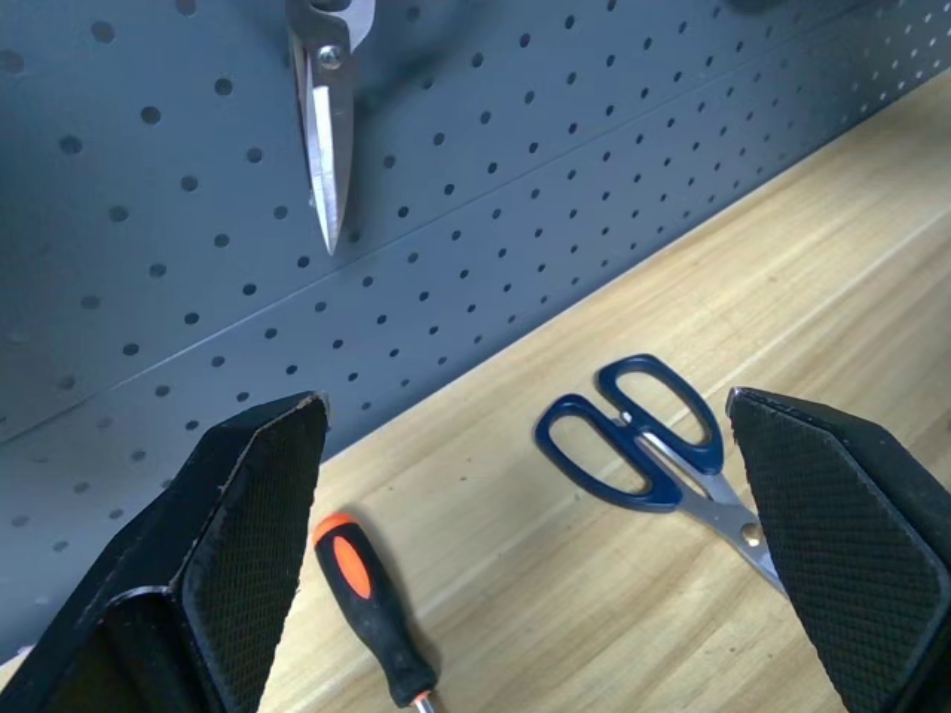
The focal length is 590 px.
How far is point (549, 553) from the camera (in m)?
0.265
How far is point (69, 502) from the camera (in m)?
0.253
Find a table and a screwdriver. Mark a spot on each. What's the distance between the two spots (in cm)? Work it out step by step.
Table: at (834, 268), depth ≈ 35.6 cm
Screwdriver: at (372, 608), depth ≈ 23.7 cm
Difference across the image ≈ 30.6 cm
Depth difference = 35.6 - 23.7 = 11.9 cm
Total distance = √(difference across the image² + depth difference²) = √(30.6² + 11.9²) = 32.8 cm
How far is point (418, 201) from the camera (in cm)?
26.1
